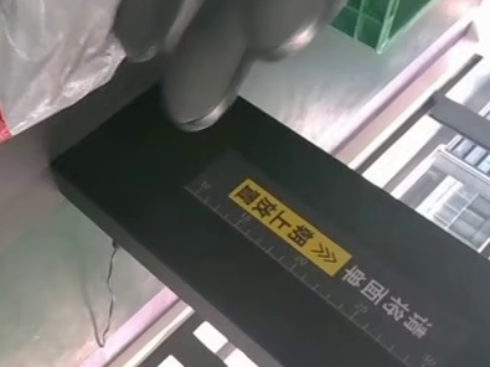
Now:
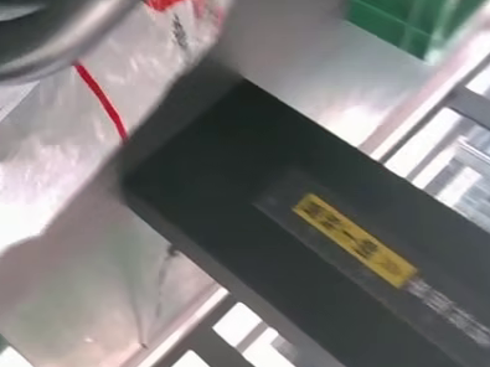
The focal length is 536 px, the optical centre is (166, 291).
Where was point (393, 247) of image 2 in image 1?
[329, 233]
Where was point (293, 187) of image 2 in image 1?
[228, 172]
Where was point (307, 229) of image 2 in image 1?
[240, 215]
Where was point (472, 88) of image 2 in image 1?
[451, 97]
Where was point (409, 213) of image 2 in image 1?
[349, 199]
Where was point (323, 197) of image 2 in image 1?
[259, 182]
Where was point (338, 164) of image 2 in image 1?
[275, 148]
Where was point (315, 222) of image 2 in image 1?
[250, 208]
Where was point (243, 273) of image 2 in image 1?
[175, 263]
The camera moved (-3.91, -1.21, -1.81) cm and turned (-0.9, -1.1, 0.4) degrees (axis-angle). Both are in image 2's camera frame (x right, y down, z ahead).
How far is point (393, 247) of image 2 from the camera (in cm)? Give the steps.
Match in image 1: (329, 233)
Lens distortion: small
Corrected for the turn = (329, 233) rotated by (0.9, 1.1, -0.4) degrees = (340, 223)
Parallax in x = 340 - 393 = -53 px
Pixels from centre = 340 - 166 = 174 px
Depth = (focal length * move right - pixels from centre * move ahead) / parallax = (536 * (-3.91) - 174 * (-1.81)) / (-53) = (-2095.76 - (-314.94)) / (-53) = -1780.82 / (-53) = 33.6 cm
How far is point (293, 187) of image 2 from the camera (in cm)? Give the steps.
Match in image 1: (228, 172)
Lens distortion: small
Corrected for the turn = (228, 172) rotated by (0.9, 1.1, -0.4) degrees = (238, 162)
Parallax in x = 238 - 293 = -55 px
Pixels from centre = 238 - 166 = 72 px
Depth = (focal length * move right - pixels from centre * move ahead) / parallax = (536 * (-3.91) - 72 * (-1.81)) / (-55) = (-2095.76 - (-130.32)) / (-55) = -1965.44 / (-55) = 35.7 cm
